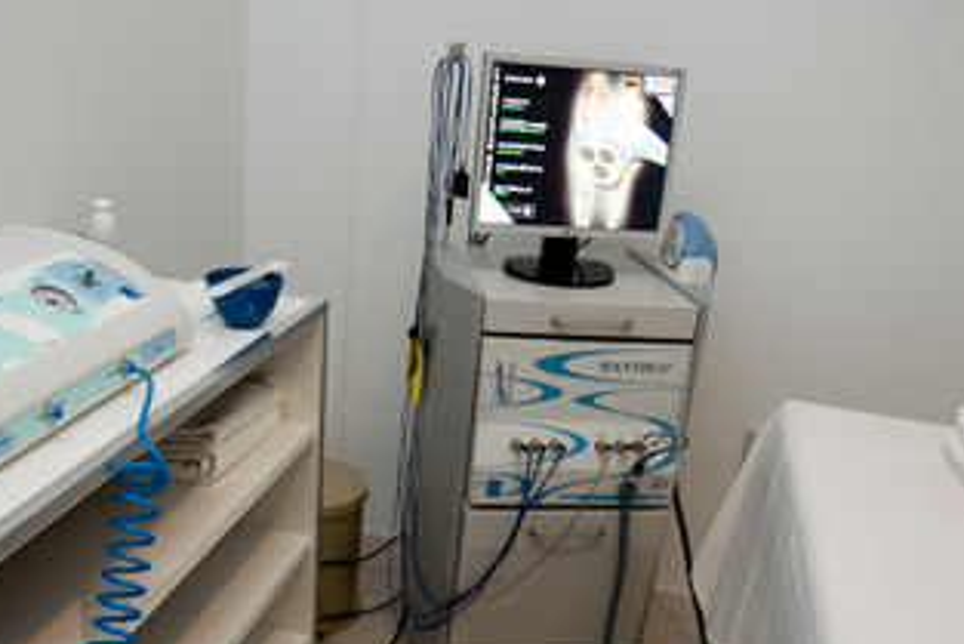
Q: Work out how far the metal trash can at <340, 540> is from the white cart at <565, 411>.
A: Approx. 60 cm.
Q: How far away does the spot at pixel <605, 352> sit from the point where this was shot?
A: Approx. 176 cm.
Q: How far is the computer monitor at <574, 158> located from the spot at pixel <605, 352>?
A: Approx. 34 cm.
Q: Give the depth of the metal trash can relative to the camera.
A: Approx. 215 cm.
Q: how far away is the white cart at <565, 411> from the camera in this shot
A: Approx. 181 cm.
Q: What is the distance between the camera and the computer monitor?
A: Approx. 179 cm.
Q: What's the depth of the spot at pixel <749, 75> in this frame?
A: Approx. 201 cm.
